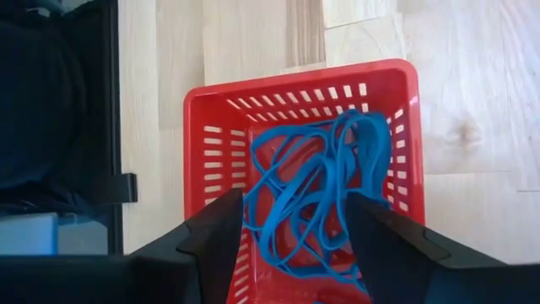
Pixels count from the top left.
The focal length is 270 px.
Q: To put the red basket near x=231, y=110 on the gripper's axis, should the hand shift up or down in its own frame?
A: up
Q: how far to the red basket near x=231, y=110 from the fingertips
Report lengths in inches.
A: 2.9
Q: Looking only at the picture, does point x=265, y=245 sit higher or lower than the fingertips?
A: lower
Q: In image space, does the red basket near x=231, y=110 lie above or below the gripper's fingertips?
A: above
